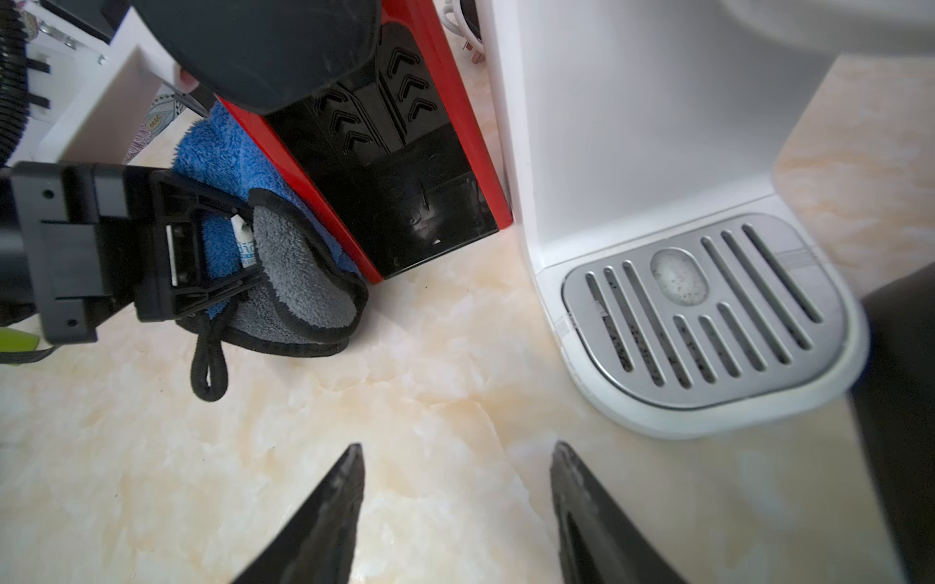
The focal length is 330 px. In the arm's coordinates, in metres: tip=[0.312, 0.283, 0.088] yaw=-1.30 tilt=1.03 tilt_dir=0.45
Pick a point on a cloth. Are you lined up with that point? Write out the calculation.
Cloth: at (303, 282)
Where the gripper would land if lowered vertically: (502, 476)
Error right in the picture ≈ -0.084 m
Error up in the picture ≈ 0.076 m
Picture right, in the arm's axes = (cos(yaw), sin(yaw)) = (cos(-1.30), sin(-1.30)) = (0.267, -0.964)
Picture up, in the arm's axes = (-sin(yaw), cos(yaw)) = (0.964, 0.267)
Move = error right · picture right + error up · picture up = -0.084 · (0.267, -0.964) + 0.076 · (0.964, 0.267) = (0.051, 0.101) m
Target = tip + move = (0.312, 0.283) + (0.051, 0.101) = (0.363, 0.384) m
Length of the move = √(0.051² + 0.101²) = 0.113 m
Lined up (within 0.02 m)? 0.113 ≥ 0.02, so no
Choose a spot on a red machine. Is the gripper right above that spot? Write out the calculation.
Red machine: at (404, 202)
Where the gripper would land if lowered vertically: (502, 476)
Error right in the picture ≈ -0.048 m
Error up in the picture ≈ 0.141 m
Picture right, in the arm's axes = (cos(yaw), sin(yaw)) = (cos(-1.30), sin(-1.30)) = (0.267, -0.964)
Picture up, in the arm's axes = (-sin(yaw), cos(yaw)) = (0.964, 0.267)
Move = error right · picture right + error up · picture up = -0.048 · (0.267, -0.964) + 0.141 · (0.964, 0.267) = (0.123, 0.084) m
Target = tip + move = (0.312, 0.283) + (0.123, 0.084) = (0.435, 0.367) m
Length of the move = √(0.123² + 0.084²) = 0.149 m
Lined up (within 0.02 m)? 0.149 ≥ 0.02, so no
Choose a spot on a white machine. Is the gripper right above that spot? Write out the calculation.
White machine: at (633, 151)
Where the gripper would land if lowered vertically: (502, 476)
Error right in the picture ≈ 0.074 m
Error up in the picture ≈ 0.111 m
Picture right, in the arm's axes = (cos(yaw), sin(yaw)) = (cos(-1.30), sin(-1.30)) = (0.267, -0.964)
Picture up, in the arm's axes = (-sin(yaw), cos(yaw)) = (0.964, 0.267)
Move = error right · picture right + error up · picture up = 0.074 · (0.267, -0.964) + 0.111 · (0.964, 0.267) = (0.127, -0.042) m
Target = tip + move = (0.312, 0.283) + (0.127, -0.042) = (0.439, 0.241) m
Length of the move = √(0.127² + (-0.042)²) = 0.134 m
Lined up (within 0.02 m)? 0.134 ≥ 0.02, so no
